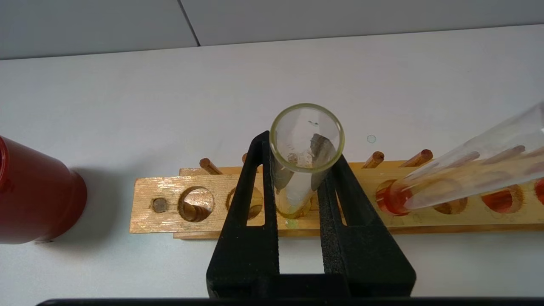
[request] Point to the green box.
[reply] I don't see a green box.
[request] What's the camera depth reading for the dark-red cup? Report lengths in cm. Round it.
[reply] 21 cm
